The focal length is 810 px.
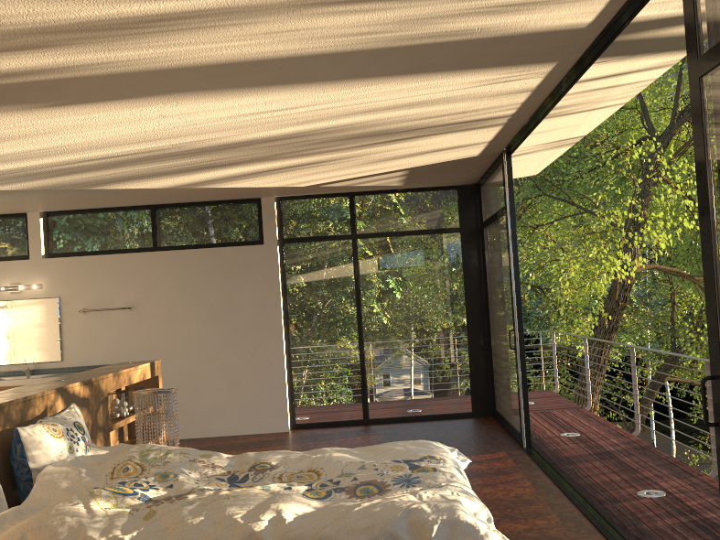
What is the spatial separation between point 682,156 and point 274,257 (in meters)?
11.1

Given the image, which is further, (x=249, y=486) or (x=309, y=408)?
(x=309, y=408)

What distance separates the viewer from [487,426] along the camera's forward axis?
7.96 meters

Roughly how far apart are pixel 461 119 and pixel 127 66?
2.62 metres

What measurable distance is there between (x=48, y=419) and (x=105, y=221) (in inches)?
204

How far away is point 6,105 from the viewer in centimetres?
297

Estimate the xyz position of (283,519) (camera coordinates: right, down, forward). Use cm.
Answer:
(-26, 85, 277)

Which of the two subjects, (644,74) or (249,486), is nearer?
(249,486)

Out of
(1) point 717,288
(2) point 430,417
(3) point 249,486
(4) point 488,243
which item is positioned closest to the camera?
(1) point 717,288

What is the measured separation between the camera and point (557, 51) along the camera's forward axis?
387cm

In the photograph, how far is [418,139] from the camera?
5377 mm

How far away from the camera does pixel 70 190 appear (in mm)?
4755

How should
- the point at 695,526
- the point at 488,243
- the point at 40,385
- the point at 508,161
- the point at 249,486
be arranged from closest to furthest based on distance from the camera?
the point at 249,486 → the point at 695,526 → the point at 40,385 → the point at 508,161 → the point at 488,243

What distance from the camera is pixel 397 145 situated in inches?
214

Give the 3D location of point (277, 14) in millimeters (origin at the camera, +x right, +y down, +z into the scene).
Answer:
(-264, -826, 2638)

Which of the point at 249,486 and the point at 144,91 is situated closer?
the point at 144,91

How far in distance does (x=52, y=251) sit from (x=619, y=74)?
6.30 m

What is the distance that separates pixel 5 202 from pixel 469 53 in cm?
379

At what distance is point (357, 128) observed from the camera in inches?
182

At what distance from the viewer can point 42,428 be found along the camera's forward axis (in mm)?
3694

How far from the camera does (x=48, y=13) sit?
7.48ft

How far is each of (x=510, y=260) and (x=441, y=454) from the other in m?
3.21

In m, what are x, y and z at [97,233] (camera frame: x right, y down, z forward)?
(-2.78, -0.38, 8.72)
